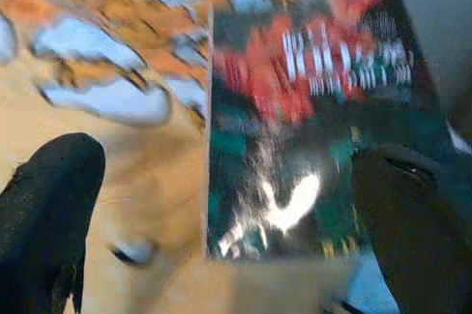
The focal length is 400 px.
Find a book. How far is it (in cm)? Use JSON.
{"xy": [320, 73], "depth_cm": 24.8}
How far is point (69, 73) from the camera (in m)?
0.455
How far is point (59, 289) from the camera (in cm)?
7.4
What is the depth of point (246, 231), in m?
0.203
